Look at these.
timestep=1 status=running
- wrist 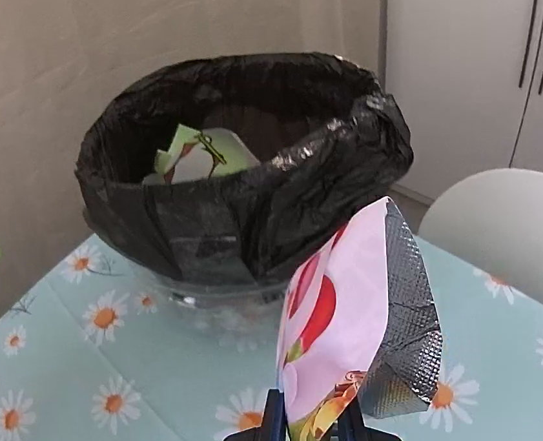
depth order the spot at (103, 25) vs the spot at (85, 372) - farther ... the spot at (103, 25)
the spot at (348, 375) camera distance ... 8.9 centimeters
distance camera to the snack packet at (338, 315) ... 10.3 centimeters
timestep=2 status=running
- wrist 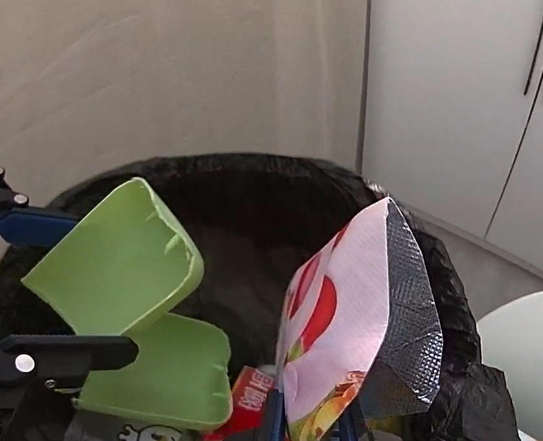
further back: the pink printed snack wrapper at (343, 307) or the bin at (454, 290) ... the bin
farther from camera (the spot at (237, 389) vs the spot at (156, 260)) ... the spot at (237, 389)
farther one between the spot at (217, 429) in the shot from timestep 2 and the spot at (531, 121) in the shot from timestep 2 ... the spot at (531, 121) in the shot from timestep 2
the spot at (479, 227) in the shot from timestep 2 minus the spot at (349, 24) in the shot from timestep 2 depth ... 25.1 centimeters
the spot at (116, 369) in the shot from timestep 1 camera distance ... 34.0 centimeters
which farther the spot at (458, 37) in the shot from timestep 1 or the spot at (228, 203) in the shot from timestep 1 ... the spot at (458, 37) in the shot from timestep 1
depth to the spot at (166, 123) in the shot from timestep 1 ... 39.3 centimeters
